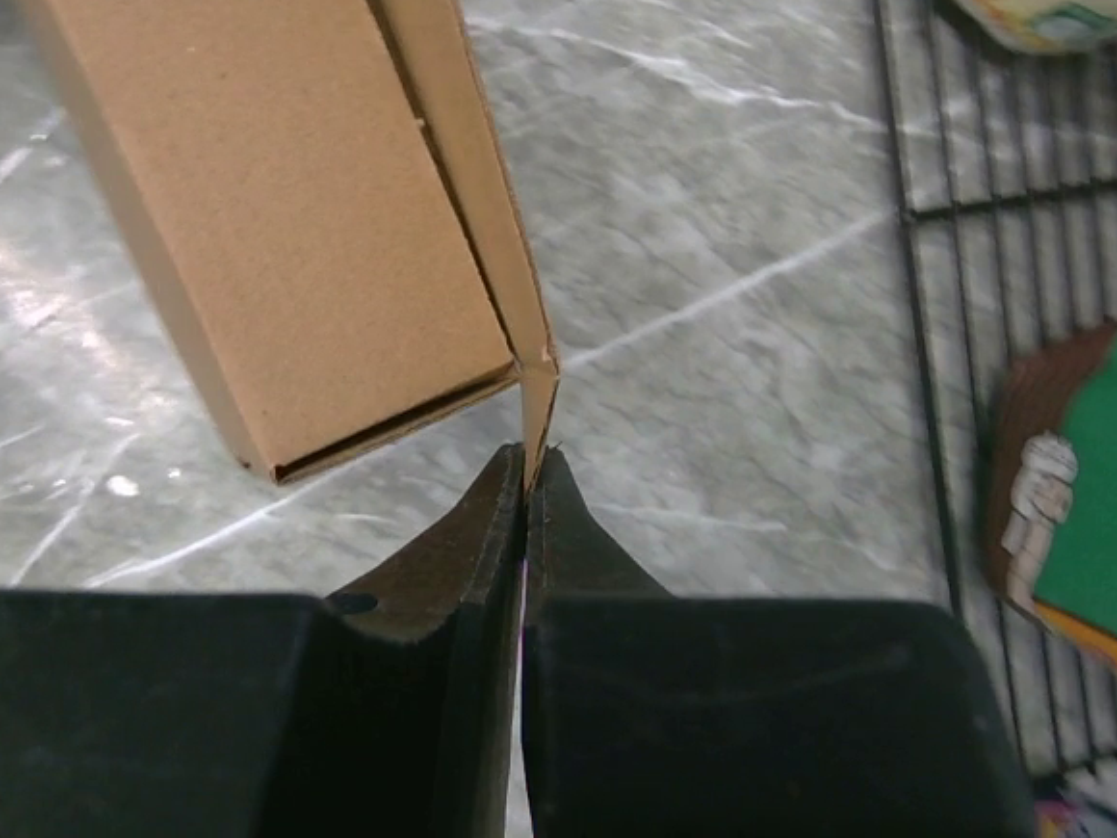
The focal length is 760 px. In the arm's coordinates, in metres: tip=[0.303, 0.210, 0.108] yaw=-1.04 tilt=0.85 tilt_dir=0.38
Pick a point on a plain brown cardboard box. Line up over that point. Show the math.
Plain brown cardboard box: pixel (264, 72)
Going straight down, the gripper lands at: (491, 418)
Offset right in the picture ≈ -0.048 m
Offset up in the picture ≈ 0.073 m
Picture right, in the arm's axes = (cos(yaw), sin(yaw)) = (cos(-1.04), sin(-1.04)) = (0.506, -0.862)
Picture up, in the arm's axes = (-sin(yaw), cos(yaw)) = (0.862, 0.506)
Move = offset right * picture right + offset up * picture up = -0.048 * (0.506, -0.862) + 0.073 * (0.862, 0.506) = (0.039, 0.078) m
New position = tip + move = (0.303, 0.210) + (0.039, 0.078) = (0.342, 0.288) m
Length of the move = sqrt(0.039^2 + 0.078^2) = 0.087 m
Already lined up (within 0.02 m)? 0.087 >= 0.02, so no
